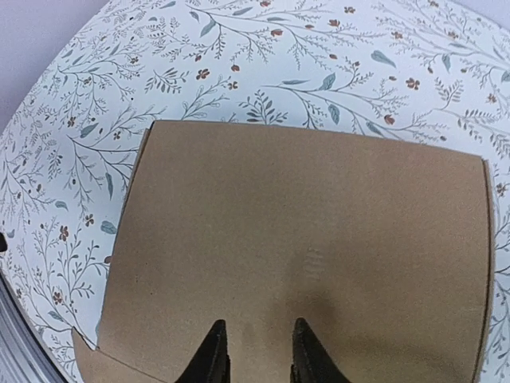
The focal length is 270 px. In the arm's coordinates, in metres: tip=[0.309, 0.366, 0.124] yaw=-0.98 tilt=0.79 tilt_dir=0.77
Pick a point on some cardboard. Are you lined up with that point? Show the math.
Cardboard: at (257, 227)
Spot straight below the gripper: (275, 315)
Offset right in the picture ≈ -0.009 m
Offset up in the picture ≈ 0.051 m
Picture right, in the arm's axes = (cos(yaw), sin(yaw)) = (cos(-0.98), sin(-0.98)) = (0.557, -0.830)
Picture up, in the arm's axes = (-sin(yaw), cos(yaw)) = (0.830, 0.557)
Move = offset right · picture right + offset up · picture up = -0.009 · (0.557, -0.830) + 0.051 · (0.830, 0.557) = (0.037, 0.036) m
New position = tip + move = (0.309, 0.366) + (0.037, 0.036) = (0.346, 0.402) m
Distance to move = √(0.037² + 0.036²) = 0.052 m
Lined up (within 0.02 m)? 0.052 ≥ 0.02, so no
